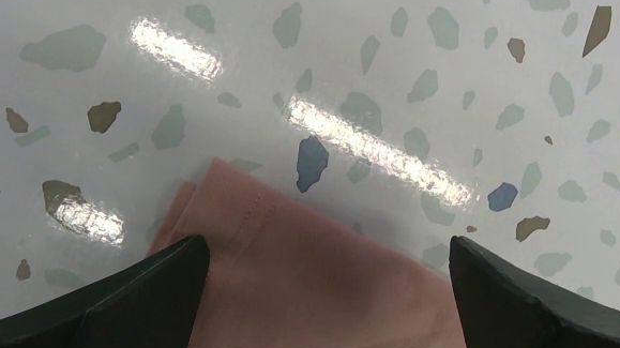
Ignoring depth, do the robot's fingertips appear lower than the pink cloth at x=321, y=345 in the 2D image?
no
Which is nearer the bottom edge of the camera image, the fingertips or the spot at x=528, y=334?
the spot at x=528, y=334
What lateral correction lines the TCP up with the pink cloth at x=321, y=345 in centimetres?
0.3 cm left
